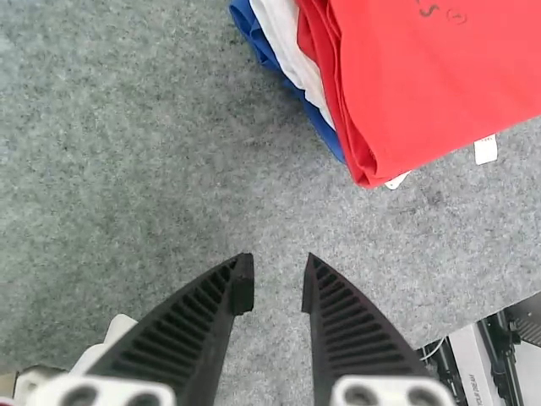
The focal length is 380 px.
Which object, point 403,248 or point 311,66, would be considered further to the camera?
point 403,248

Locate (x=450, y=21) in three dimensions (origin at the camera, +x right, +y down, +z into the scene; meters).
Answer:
(0.093, -0.099, 0.207)

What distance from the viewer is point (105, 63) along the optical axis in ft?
0.685

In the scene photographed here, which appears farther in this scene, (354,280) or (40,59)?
(354,280)

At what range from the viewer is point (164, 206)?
8.69 inches

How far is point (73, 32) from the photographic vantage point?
0.203 meters

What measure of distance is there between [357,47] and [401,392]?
0.149 m

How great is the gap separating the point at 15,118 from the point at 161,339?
0.567ft

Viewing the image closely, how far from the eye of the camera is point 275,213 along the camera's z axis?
241 millimetres

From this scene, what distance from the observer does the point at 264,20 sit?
205 millimetres

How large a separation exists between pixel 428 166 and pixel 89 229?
0.726 ft

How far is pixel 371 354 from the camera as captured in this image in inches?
3.42

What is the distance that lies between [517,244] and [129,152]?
285mm

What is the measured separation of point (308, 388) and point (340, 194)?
0.422 feet

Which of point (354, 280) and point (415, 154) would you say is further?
point (354, 280)

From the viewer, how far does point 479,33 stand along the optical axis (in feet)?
0.683

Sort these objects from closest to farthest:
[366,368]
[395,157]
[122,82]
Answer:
[366,368]
[395,157]
[122,82]

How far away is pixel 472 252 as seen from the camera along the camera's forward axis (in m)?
0.283

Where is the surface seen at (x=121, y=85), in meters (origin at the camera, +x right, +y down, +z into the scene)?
(-0.087, -0.065, 0.211)

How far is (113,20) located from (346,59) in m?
0.130

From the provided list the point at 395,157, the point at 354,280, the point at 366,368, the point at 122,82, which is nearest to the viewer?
the point at 366,368

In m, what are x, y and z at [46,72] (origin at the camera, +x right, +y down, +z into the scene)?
(-0.123, -0.069, 0.202)

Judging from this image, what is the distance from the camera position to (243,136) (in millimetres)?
232
